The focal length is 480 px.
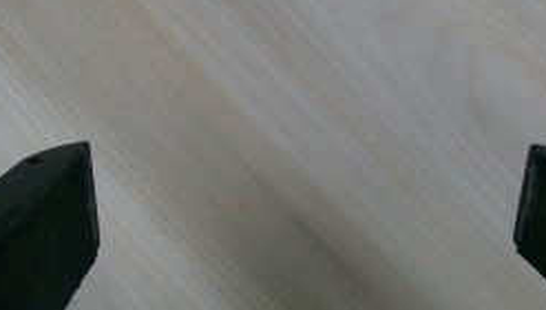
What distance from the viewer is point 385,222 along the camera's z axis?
15.1 centimetres

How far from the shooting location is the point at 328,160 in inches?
6.01

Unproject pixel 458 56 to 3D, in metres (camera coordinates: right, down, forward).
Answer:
(0.061, -0.032, 0.157)

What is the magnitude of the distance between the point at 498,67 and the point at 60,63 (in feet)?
0.468

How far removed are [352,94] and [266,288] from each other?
67mm

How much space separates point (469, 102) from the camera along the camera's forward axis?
15.6cm

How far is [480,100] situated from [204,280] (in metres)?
0.105

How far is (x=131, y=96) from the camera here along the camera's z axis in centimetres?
15.3

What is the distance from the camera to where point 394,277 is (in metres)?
0.150

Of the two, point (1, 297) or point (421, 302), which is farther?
point (421, 302)

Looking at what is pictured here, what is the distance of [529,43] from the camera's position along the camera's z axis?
0.519 ft

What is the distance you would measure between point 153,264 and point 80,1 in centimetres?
8.9

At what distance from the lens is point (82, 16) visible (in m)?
0.155

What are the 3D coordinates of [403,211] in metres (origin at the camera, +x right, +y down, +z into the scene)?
(0.041, 0.017, 0.152)

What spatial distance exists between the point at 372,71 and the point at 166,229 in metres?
0.082

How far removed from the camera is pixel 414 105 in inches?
6.11

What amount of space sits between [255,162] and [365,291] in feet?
0.170

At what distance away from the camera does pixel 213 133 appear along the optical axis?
152 mm

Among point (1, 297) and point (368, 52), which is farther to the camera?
point (368, 52)

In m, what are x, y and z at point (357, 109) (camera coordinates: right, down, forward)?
(0.027, -0.015, 0.154)
